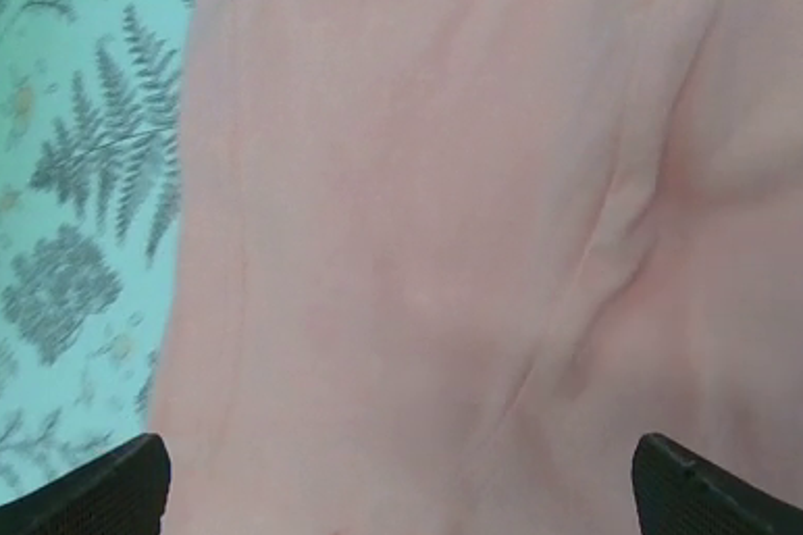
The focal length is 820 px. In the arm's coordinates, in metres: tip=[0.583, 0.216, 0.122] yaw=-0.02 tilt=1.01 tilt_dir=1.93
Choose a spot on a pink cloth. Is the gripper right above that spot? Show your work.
Pink cloth: pixel (575, 134)
Spot straight below the gripper: (568, 425)
Error right in the picture ~ 0.003 m
Error up in the picture ~ 0.080 m
Picture right, in the arm's axes = (cos(yaw), sin(yaw)) = (cos(-0.02), sin(-0.02)) = (1.000, -0.020)
Picture up, in the arm's axes = (-sin(yaw), cos(yaw)) = (0.020, 1.000)
Move = error right * picture right + error up * picture up = 0.003 * (1.000, -0.020) + 0.080 * (0.020, 1.000) = (0.005, 0.080) m
New position = tip + move = (0.583, 0.216) + (0.005, 0.080) = (0.588, 0.296) m
Length of the move = sqrt(0.005**2 + 0.080**2) = 0.080 m
Lined up (within 0.02 m)? 0.080 >= 0.02, so no
